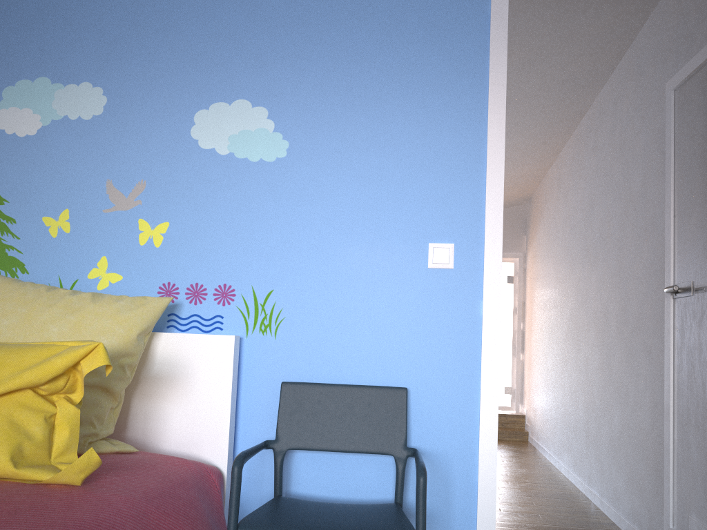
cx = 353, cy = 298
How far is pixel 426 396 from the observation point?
74.9 inches

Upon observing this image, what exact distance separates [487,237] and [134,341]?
3.65 ft

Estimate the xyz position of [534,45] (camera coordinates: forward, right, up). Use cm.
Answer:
(375, 111, 155)

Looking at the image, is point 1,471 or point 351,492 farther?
point 351,492

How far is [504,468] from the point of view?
5645mm

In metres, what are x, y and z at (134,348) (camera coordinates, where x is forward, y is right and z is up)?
(1.80, -0.64, -0.15)

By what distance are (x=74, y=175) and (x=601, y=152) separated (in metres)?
3.86

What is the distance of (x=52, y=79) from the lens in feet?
7.08

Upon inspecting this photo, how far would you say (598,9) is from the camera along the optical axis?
3.45 meters

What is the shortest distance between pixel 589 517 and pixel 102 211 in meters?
3.60

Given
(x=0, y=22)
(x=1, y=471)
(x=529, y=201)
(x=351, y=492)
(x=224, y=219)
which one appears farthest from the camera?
(x=529, y=201)

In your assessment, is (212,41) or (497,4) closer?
(497,4)

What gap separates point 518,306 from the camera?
8.23 meters

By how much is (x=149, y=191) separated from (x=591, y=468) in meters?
3.92

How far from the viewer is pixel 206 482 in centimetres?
175

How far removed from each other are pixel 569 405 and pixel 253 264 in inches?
165

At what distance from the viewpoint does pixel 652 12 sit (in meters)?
3.60

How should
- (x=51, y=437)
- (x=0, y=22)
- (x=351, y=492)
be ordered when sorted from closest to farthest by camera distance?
(x=51, y=437) < (x=351, y=492) < (x=0, y=22)

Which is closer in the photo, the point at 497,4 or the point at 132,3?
the point at 497,4

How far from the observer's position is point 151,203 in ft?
6.79

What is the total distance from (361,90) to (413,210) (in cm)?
44

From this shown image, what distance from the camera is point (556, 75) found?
425 centimetres

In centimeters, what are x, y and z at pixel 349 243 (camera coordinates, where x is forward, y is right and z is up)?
(197, -1, 18)
